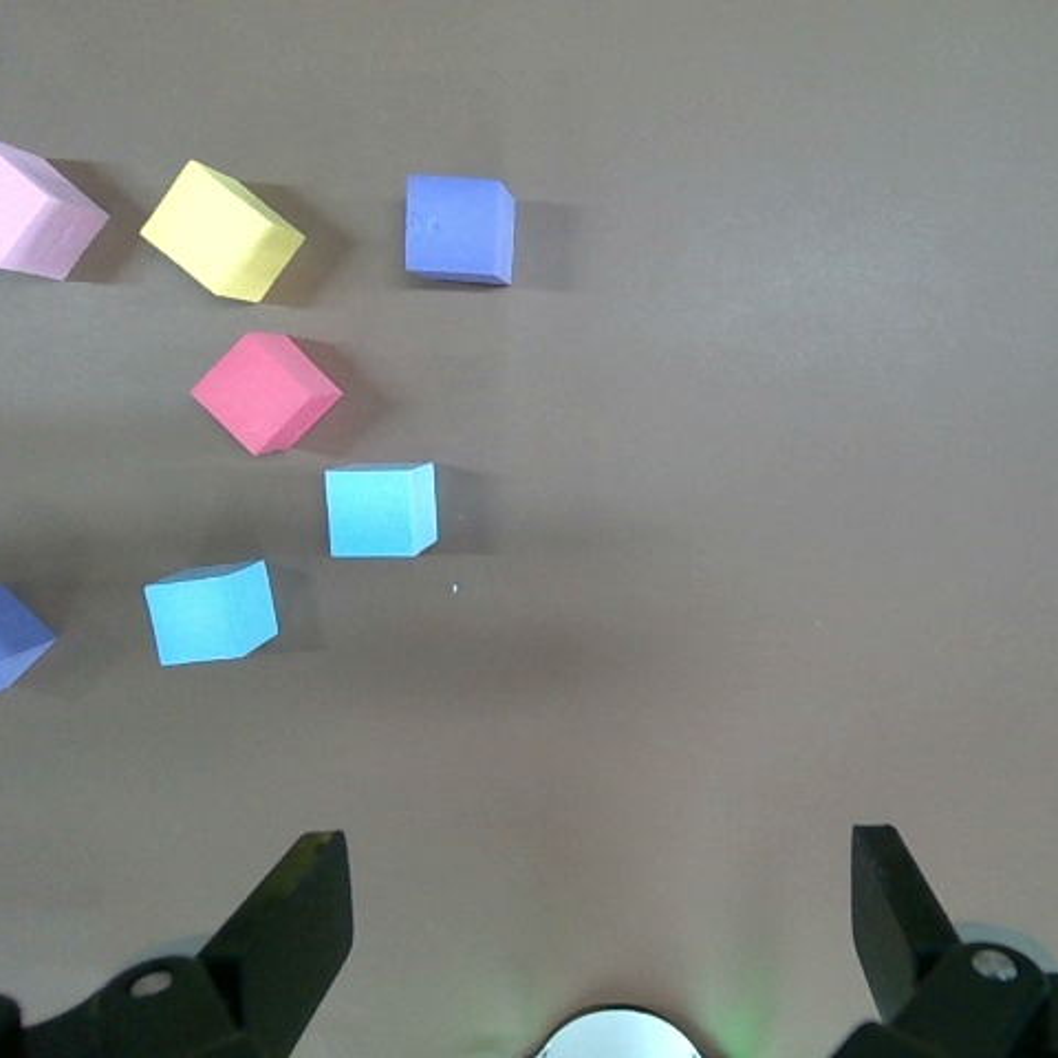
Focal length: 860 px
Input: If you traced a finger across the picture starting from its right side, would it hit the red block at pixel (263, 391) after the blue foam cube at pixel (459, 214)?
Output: yes
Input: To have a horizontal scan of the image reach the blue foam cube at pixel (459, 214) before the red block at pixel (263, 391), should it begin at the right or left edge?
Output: right
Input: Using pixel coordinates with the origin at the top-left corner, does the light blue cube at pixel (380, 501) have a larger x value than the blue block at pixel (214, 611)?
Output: yes
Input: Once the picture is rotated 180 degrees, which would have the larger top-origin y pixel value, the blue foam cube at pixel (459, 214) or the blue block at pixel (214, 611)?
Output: the blue foam cube
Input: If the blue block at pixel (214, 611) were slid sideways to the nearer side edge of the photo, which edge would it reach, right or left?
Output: left
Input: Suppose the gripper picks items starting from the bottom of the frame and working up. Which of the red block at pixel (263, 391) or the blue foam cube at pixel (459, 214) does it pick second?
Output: the blue foam cube
